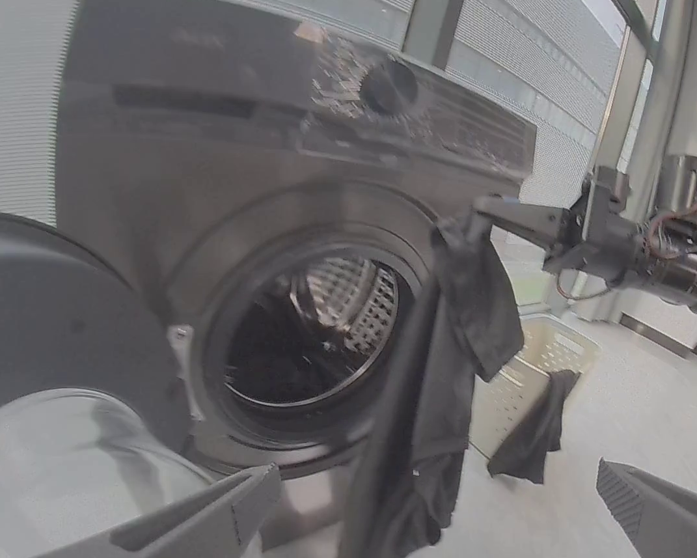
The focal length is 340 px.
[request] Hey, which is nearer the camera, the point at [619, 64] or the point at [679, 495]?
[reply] point at [679, 495]
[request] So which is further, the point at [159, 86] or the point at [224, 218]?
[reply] point at [224, 218]
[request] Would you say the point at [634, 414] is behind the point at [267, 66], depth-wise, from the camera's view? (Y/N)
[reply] Y
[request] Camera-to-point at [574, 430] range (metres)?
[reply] 0.949
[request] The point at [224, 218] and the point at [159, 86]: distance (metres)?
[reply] 0.126
